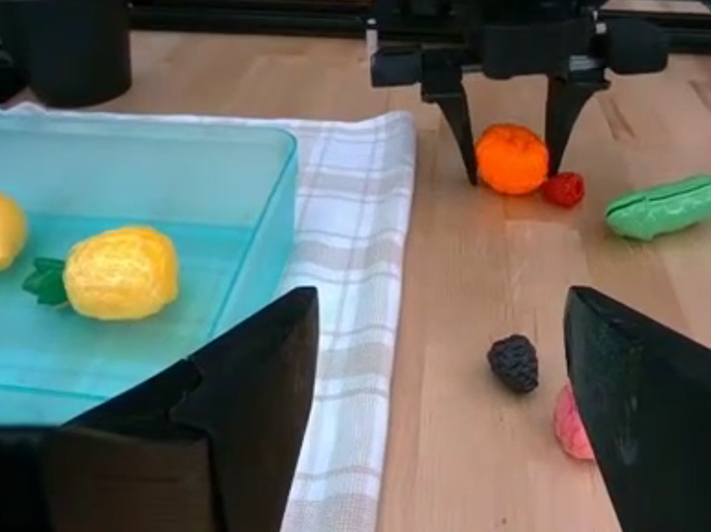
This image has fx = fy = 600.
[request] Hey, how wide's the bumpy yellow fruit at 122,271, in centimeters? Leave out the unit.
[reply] 5.2
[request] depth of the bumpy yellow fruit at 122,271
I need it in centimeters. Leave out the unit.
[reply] 28.4
